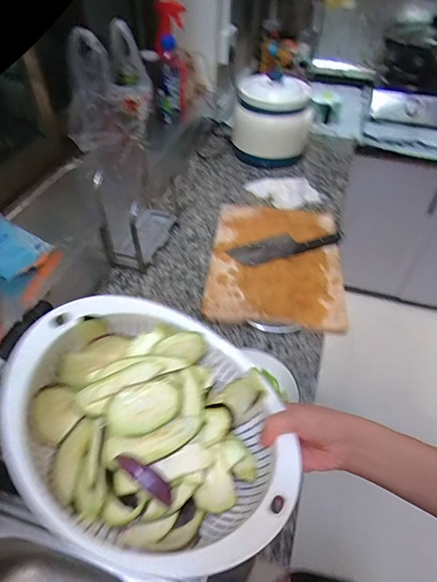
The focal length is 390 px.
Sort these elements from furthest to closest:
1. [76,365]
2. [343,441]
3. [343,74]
[343,74]
[76,365]
[343,441]

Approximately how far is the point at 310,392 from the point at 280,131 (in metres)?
0.785

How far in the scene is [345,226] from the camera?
1833 mm

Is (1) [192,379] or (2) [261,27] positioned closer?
(1) [192,379]

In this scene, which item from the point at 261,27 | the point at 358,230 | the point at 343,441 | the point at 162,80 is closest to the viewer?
the point at 343,441

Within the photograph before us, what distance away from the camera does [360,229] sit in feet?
5.949

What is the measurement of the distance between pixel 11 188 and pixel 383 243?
1.593 m

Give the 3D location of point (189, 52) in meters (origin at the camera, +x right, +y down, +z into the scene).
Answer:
(-0.085, -0.695, 1.130)

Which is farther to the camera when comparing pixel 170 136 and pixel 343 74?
pixel 343 74

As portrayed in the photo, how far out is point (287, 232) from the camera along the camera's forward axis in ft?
3.065

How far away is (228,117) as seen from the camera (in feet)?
4.409

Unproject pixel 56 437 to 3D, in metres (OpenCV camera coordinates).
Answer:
(-0.154, 0.140, 0.370)

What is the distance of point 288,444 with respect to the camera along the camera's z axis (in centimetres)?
36.5

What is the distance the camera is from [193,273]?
866 millimetres

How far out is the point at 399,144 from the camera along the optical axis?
4.292ft

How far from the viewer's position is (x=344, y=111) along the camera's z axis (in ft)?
4.484

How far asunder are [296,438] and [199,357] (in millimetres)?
135

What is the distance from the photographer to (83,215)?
833mm

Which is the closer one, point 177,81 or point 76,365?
point 76,365

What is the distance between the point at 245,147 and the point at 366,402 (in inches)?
41.83

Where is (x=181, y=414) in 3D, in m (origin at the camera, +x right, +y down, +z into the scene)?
(-0.036, 0.122, 0.381)

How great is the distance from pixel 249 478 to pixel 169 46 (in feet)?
3.389

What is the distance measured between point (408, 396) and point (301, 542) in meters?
0.721
